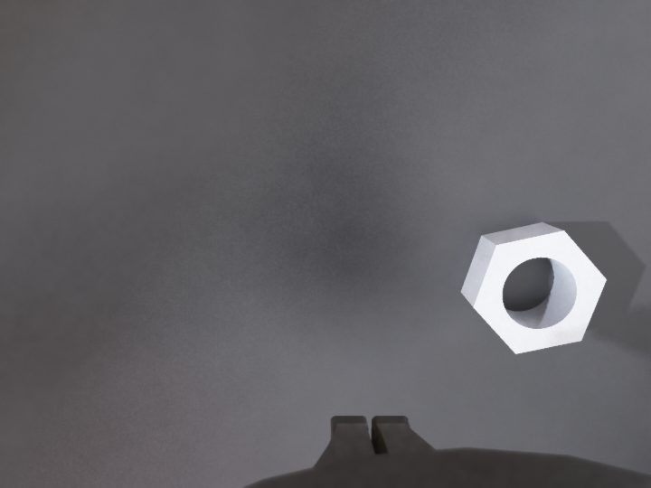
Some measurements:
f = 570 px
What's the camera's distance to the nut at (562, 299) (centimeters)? ~17 cm
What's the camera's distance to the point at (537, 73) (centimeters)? ~16 cm
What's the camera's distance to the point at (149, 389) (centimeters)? ~18 cm
